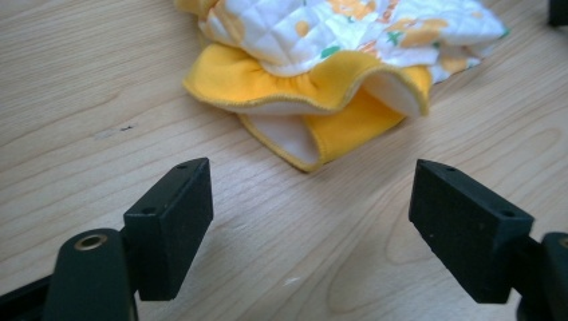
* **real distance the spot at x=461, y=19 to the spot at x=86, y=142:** 0.184 meters
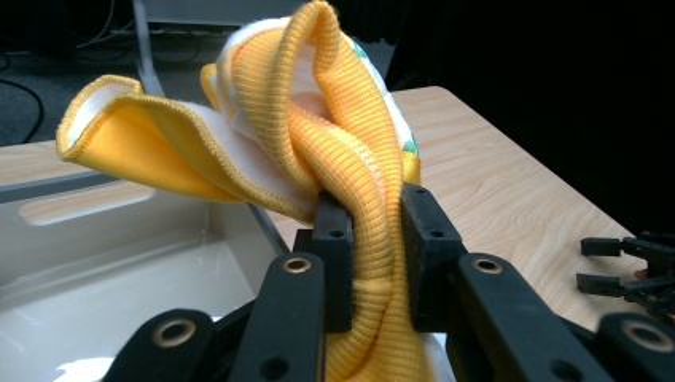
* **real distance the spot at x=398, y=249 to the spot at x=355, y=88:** 0.046 meters
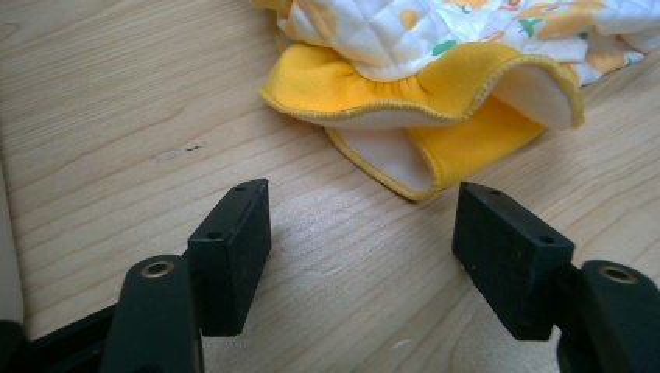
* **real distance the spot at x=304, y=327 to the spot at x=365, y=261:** 0.026 meters
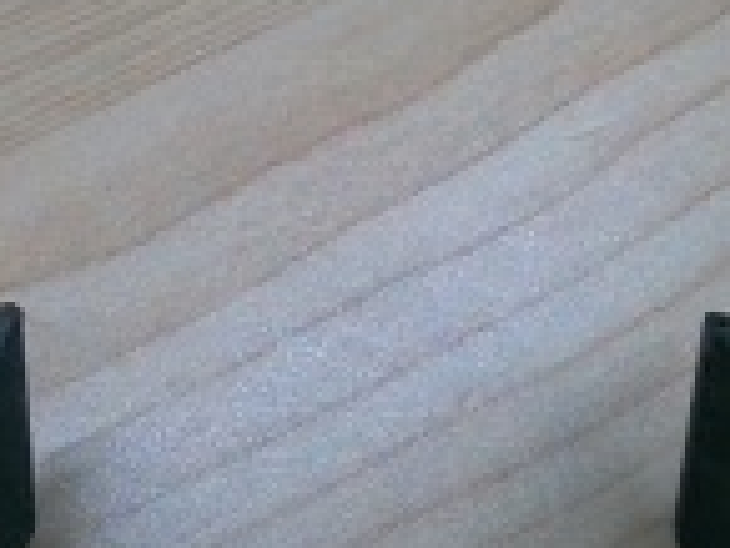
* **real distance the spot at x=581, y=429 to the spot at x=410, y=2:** 0.061 meters
